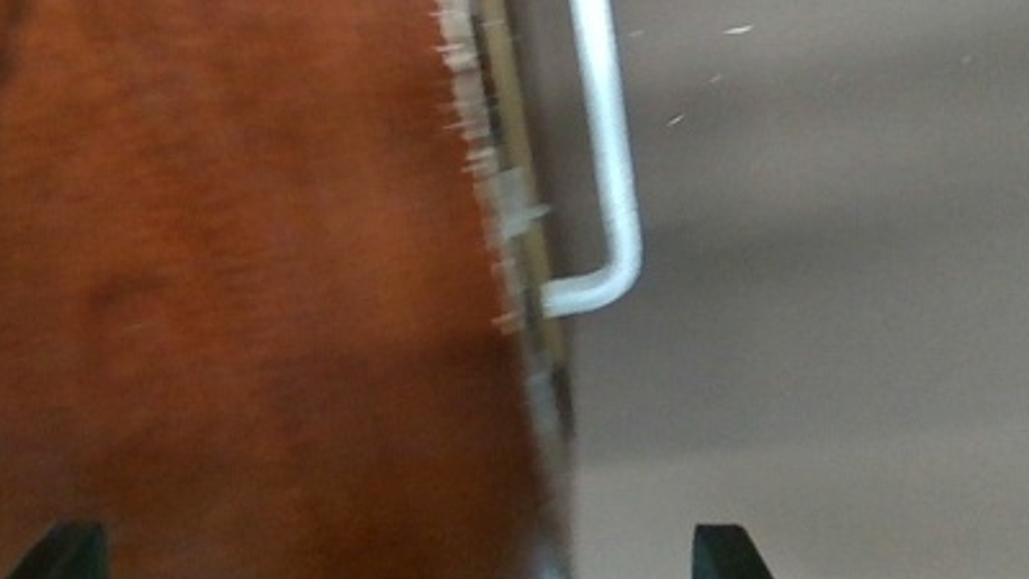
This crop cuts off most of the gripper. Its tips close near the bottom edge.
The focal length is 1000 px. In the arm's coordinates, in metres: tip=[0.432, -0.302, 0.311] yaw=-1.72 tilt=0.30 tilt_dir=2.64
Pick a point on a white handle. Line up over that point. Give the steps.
White handle: pixel (567, 294)
Spot straight below the gripper: (458, 283)
Offset right in the picture ~ 0.028 m
Offset up in the picture ~ -0.040 m
Picture right, in the arm's axes = (cos(yaw), sin(yaw)) = (cos(-1.72), sin(-1.72)) = (-0.149, -0.989)
Picture up, in the arm's axes = (-sin(yaw), cos(yaw)) = (0.989, -0.149)
Move = offset right * picture right + offset up * picture up = 0.028 * (-0.149, -0.989) + (-0.040) * (0.989, -0.149) = (-0.044, -0.022) m
Target = tip + move = (0.432, -0.302) + (-0.044, -0.022) = (0.388, -0.324) m
Length of the move = sqrt((-0.044)**2 + (-0.022)**2) = 0.049 m
Lined up before the move (within 0.02 m)? 0.049 >= 0.02, so no
